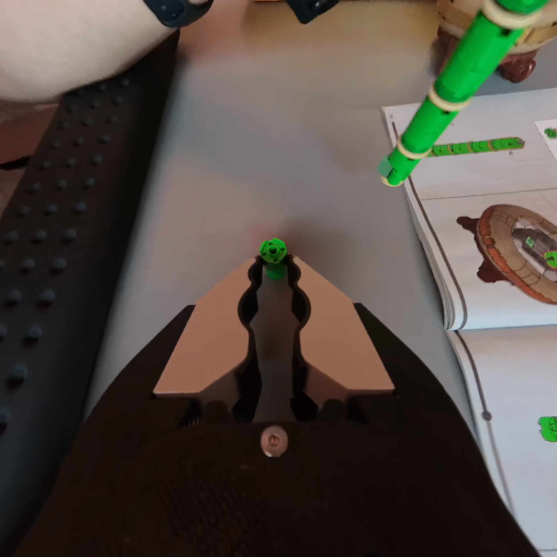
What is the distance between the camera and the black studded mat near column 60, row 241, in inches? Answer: About 6.2 inches.
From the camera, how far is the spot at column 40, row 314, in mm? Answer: About 140 millimetres.
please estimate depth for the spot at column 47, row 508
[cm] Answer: About 4.5 centimetres.
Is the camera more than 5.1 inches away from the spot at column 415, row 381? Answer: No.
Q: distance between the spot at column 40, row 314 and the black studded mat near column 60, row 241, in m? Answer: About 0.050 metres.
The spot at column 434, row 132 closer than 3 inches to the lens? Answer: No.
